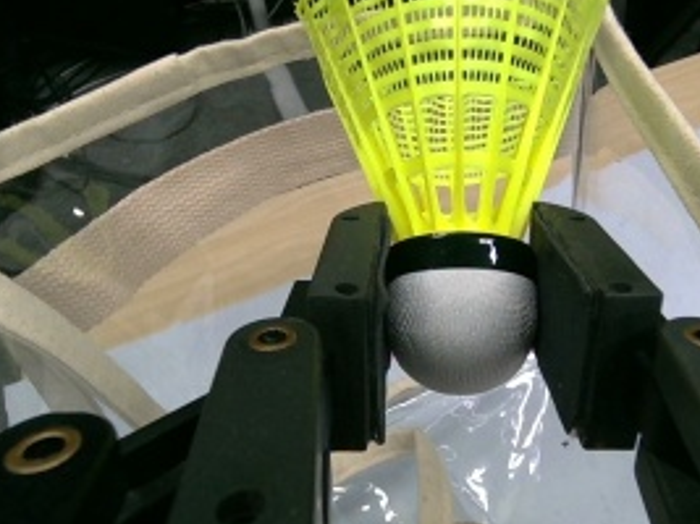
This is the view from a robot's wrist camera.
How far away from the viewer does the yellow shuttlecock at pixel 457,121 sit?
(A) 0.056 m
(B) 0.095 m
-> (B)
What is the distance between the spot at pixel 252,373 and the yellow shuttlecock at pixel 457,121, measured point to point?
(A) 0.030 m
(B) 0.054 m
(C) 0.098 m
-> (B)
Compared with the spot at pixel 397,517, is the spot at pixel 40,103 closer to the camera?
(A) Yes
(B) No
-> (B)
Find the depth of the spot at pixel 184,362.
(A) 0.540 m
(B) 0.351 m
-> (B)
Need depth of the spot at pixel 108,79 from the camera.
(A) 1.687 m
(B) 3.720 m
(C) 1.136 m
(D) 2.505 m
-> (A)
